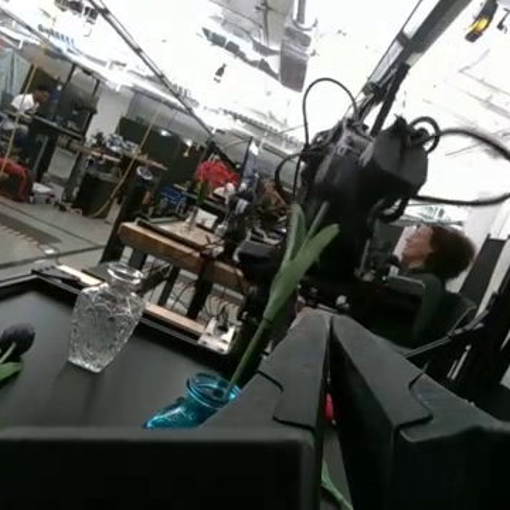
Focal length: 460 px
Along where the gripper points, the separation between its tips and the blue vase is 189 mm.
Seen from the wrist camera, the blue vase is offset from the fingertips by 87 mm left.
